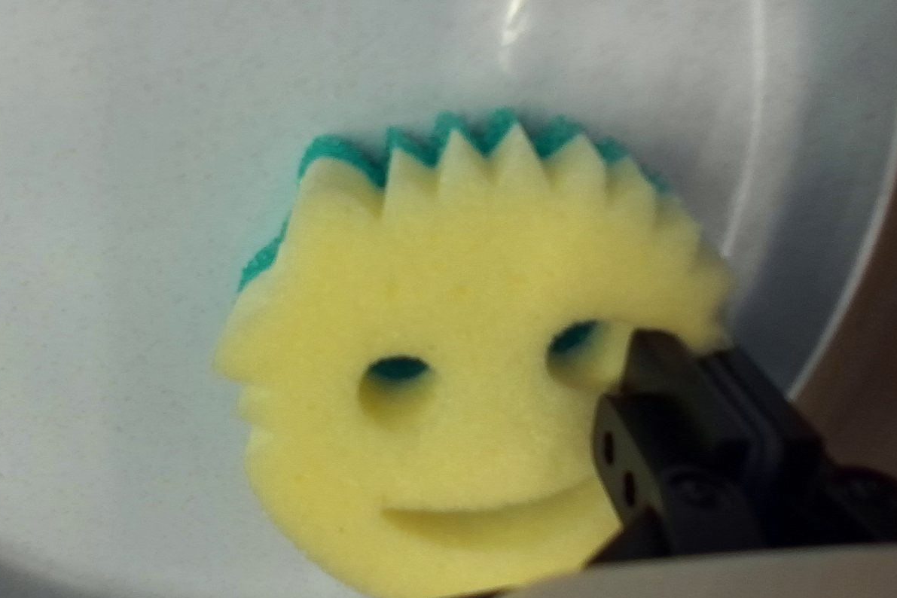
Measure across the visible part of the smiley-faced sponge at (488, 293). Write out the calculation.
Physical span ≈ 10.0 cm
Opposite edges: (327, 572), (582, 132)
Span in the image = √((582 - 327)² + (572 - 132)²) = 509 px
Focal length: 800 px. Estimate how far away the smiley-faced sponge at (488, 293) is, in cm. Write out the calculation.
Distance = focal length × physical span / span in the image = 800 × 10.0 / 509 = 15.7 cm
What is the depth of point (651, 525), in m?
0.111
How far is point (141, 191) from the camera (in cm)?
16.5
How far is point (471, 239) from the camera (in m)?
0.139
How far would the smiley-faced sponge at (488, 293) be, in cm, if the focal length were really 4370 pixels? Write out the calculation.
Distance = focal length × physical span / span in the image = 4370 × 10.0 / 509 = 85.9 cm
